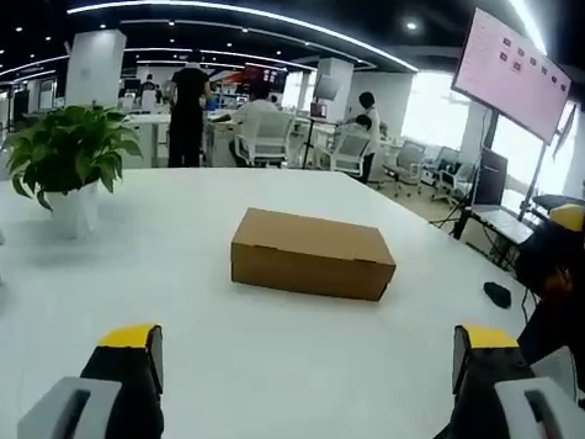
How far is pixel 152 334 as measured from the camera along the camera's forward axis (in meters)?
0.090

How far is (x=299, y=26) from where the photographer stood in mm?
4089

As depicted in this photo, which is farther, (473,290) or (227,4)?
(227,4)

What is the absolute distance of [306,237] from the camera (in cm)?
48.1

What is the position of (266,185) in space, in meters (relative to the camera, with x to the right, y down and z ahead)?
(-0.100, -0.130, 0.996)

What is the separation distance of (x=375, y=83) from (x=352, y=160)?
13.305 ft

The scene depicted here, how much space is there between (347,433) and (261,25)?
5.719m

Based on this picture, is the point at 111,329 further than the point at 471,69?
No

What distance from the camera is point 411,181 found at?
414.9 centimetres

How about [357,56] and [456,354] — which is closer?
[456,354]

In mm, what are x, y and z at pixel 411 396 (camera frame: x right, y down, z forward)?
(168, 255, 282)

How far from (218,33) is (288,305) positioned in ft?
20.664

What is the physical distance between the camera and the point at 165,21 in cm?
339.5

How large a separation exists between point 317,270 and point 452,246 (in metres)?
0.592

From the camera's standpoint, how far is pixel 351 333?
39.3 centimetres

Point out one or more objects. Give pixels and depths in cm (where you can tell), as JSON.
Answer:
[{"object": "potted plant", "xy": [72, 160]}, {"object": "worktop", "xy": [264, 382], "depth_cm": 29.2}, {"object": "shoe box", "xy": [313, 254], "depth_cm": 43.3}]

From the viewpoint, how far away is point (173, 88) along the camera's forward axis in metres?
2.287

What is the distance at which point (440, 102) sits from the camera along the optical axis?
14.157 ft
